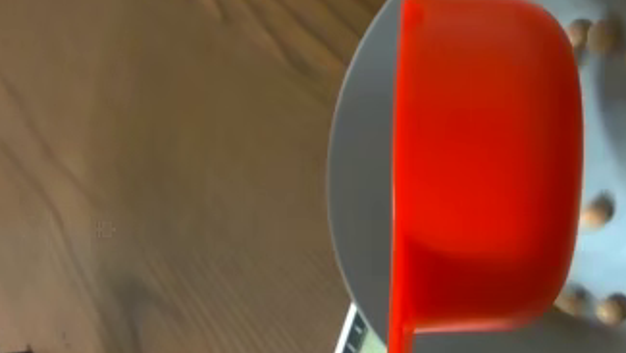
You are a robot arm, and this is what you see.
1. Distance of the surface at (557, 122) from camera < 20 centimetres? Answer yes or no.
Yes
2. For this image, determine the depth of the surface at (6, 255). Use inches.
I'd estimate 27.2 inches.
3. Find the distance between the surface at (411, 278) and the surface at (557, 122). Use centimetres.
Around 3.3 centimetres, point to point.
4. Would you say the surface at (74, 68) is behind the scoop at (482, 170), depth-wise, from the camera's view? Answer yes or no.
Yes
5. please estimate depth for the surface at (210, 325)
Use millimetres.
The camera is 387 millimetres from the surface at (210, 325).
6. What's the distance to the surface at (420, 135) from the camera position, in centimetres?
The camera is 9.1 centimetres from the surface at (420, 135).
